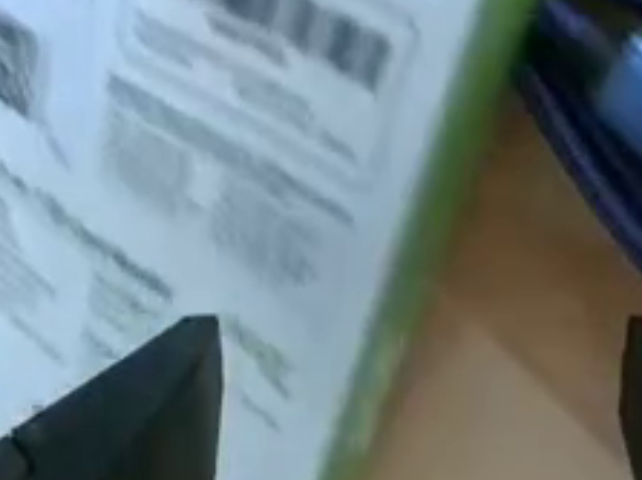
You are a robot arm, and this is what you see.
**Ranking the white printed packet seen at column 211, row 125 and the surface at column 450, row 409 by distance from the camera, which comes out farther?**
The surface at column 450, row 409.

**How far does the surface at column 191, row 334 lie from the point of view of this shot?**
0.100 metres.

**Could you estimate how far the surface at column 237, row 79 is from the camera?**
0.105 metres.

**Tell me how far into the scene the surface at column 416, row 208 sits, measured from the camera.**
0.097 metres.

**i need the depth for the surface at column 496, row 225**
0.121 metres.

**What's the depth to the surface at column 352, row 125?**
0.098 metres.

**dist the white printed packet seen at column 211, row 125 to the surface at column 191, row 334?**
0.025 metres.

